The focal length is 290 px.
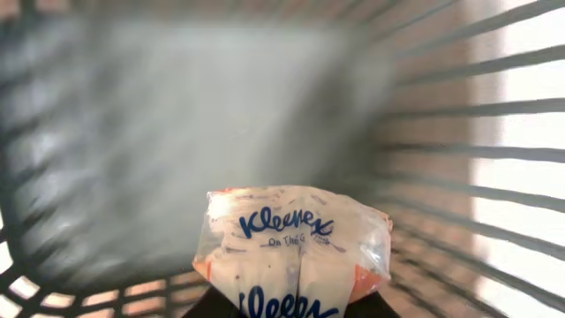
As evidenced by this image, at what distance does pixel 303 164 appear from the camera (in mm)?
337

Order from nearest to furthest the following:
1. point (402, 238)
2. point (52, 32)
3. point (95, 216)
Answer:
point (52, 32)
point (95, 216)
point (402, 238)

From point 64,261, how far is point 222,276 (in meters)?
0.261

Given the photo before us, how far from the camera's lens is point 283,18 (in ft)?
0.925

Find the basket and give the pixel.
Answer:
(459, 159)

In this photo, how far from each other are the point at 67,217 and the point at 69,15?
6.61 inches

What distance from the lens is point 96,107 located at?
0.829ft

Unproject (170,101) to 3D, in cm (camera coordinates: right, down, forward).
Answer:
(-11.0, -5.7, 27.7)

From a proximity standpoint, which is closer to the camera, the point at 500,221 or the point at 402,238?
the point at 500,221

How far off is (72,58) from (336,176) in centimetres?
28.8

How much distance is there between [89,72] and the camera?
247mm

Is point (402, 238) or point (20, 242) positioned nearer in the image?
point (20, 242)

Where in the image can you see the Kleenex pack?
(296, 231)

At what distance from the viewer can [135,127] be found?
0.874 ft

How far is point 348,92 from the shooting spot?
13.43 inches

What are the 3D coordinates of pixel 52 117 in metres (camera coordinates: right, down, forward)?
(-0.196, -0.036, 0.240)

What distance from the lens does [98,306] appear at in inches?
9.17

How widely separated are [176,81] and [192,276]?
0.188m

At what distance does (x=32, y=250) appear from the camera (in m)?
0.235
